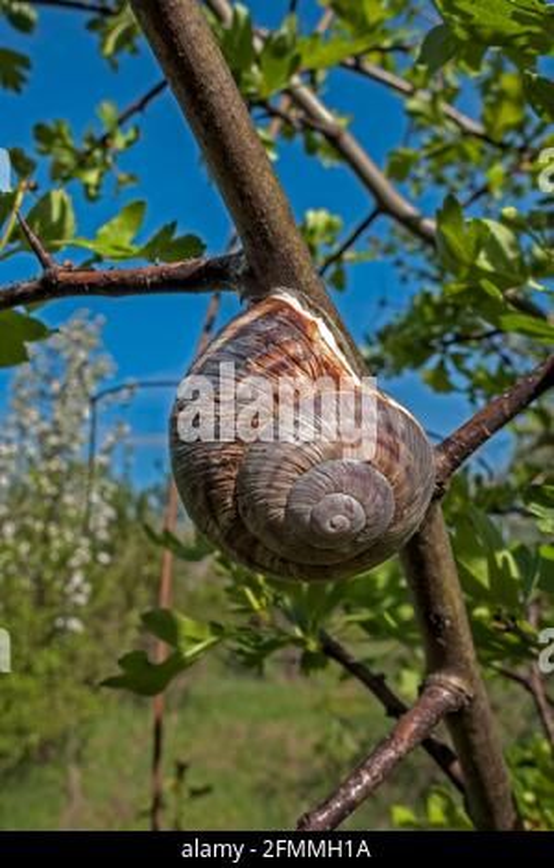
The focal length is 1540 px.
Looking at the picture, what's the actual width of the snail shell at pixel (307, 468)?
1) 15.0 inches 2) 3.2 inches 3) 6.9 inches 4) 1.5 inches

4

Tell me which of the thin twig at pixel (386, 756) and the green leaf at pixel (176, 662) sits nearer to the lens.
1) the thin twig 2) the green leaf

1

